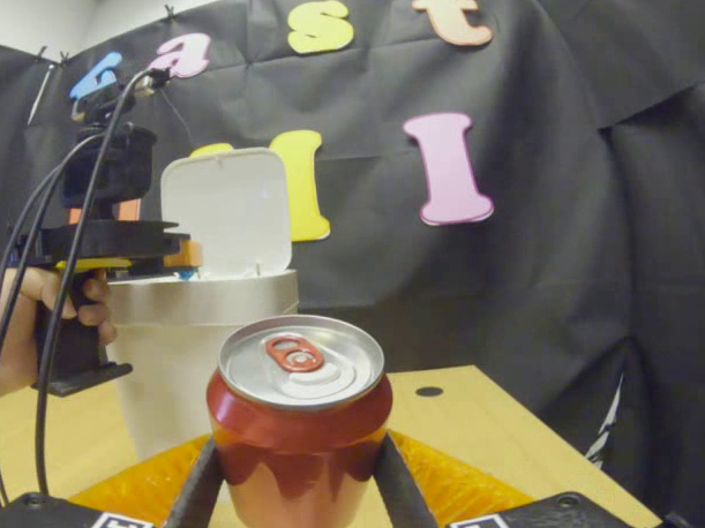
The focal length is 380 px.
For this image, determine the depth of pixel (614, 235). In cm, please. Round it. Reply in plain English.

The z-distance from the camera to pixel (614, 235) is 74 cm.

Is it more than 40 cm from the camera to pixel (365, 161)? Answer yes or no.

yes

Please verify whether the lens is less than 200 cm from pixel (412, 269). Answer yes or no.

yes

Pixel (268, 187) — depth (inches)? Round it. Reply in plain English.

In camera coordinates, pixel (268, 187) has a depth of 19 in.

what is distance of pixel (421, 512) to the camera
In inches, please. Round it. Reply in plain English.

In this image, the depth of pixel (421, 512) is roughly 3 in.

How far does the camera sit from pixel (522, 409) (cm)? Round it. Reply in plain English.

The range from the camera to pixel (522, 409) is 55 cm.

